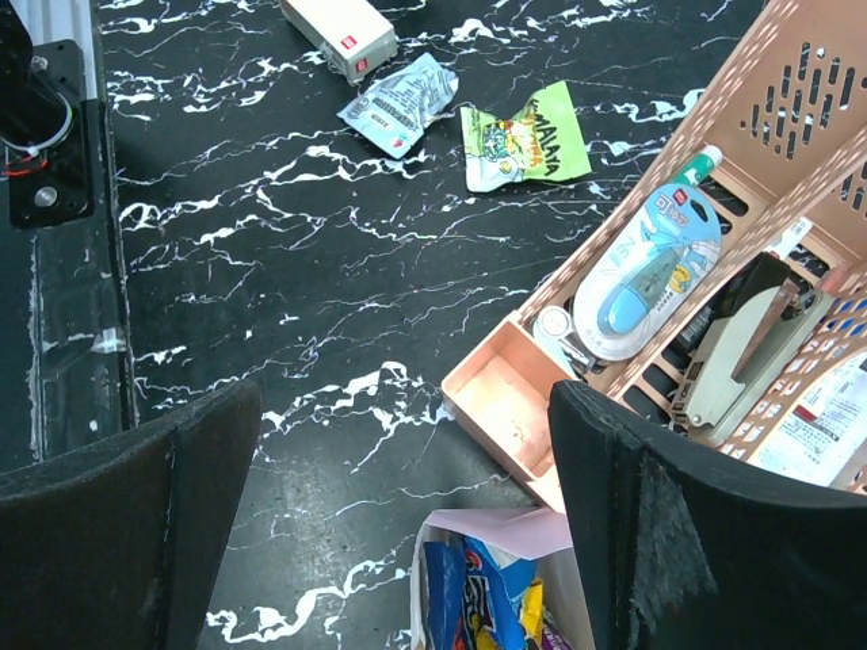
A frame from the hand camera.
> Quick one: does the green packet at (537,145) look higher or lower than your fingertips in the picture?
Higher.
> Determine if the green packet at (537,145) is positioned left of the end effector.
No.
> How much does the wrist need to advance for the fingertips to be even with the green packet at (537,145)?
32.7cm.
